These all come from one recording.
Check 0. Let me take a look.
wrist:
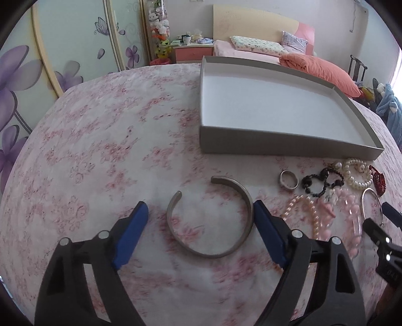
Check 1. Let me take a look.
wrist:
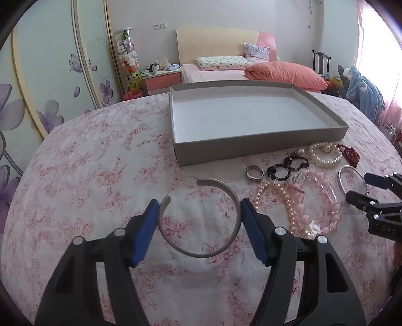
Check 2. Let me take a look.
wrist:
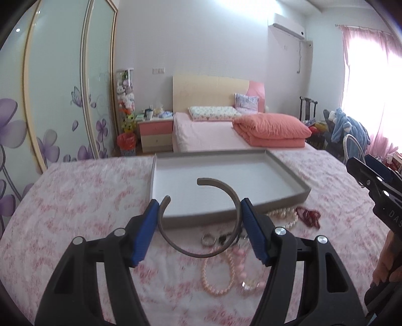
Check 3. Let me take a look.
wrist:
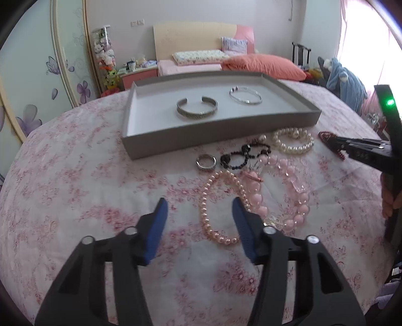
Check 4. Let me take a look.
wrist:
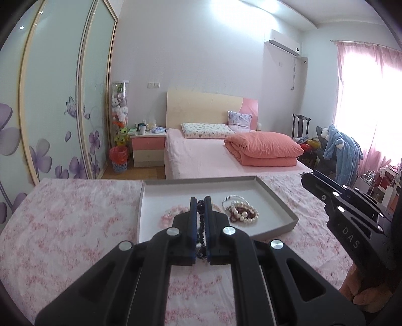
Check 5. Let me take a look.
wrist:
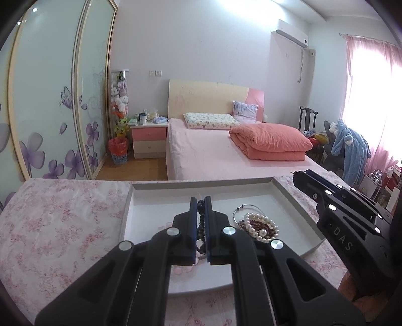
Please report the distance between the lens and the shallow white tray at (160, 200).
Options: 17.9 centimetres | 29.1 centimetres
29.1 centimetres
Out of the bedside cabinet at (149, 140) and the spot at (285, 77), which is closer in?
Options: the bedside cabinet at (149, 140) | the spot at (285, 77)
the bedside cabinet at (149, 140)
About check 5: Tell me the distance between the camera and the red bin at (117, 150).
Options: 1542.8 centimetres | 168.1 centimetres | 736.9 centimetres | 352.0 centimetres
168.1 centimetres
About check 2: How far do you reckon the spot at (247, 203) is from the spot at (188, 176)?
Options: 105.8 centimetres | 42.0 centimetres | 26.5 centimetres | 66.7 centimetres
26.5 centimetres
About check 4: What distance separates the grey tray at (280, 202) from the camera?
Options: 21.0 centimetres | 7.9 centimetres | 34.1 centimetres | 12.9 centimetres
34.1 centimetres
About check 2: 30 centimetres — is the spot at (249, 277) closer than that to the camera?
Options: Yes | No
Yes
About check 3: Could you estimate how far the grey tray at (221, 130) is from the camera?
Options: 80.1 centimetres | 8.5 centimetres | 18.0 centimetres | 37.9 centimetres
18.0 centimetres
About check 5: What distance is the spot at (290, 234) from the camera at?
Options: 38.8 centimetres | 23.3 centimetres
23.3 centimetres
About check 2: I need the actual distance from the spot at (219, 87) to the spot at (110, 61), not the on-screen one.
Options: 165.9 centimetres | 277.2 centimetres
165.9 centimetres
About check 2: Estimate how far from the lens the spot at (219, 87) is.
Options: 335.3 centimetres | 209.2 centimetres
209.2 centimetres
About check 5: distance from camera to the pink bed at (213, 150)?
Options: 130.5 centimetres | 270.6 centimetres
130.5 centimetres
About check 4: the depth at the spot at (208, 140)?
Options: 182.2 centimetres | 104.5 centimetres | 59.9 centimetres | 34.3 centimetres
182.2 centimetres
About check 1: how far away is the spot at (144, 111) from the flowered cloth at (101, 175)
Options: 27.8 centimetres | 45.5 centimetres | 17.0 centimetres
17.0 centimetres
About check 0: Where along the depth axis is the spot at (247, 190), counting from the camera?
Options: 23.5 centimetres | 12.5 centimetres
12.5 centimetres
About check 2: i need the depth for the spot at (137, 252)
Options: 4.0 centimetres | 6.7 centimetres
6.7 centimetres
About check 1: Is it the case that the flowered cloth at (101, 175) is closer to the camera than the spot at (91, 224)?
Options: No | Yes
No
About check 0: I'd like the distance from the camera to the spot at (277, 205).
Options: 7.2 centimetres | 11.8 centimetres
11.8 centimetres
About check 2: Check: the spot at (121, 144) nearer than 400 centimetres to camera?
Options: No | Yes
Yes
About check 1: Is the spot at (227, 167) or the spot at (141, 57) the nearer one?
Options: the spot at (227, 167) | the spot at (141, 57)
the spot at (227, 167)
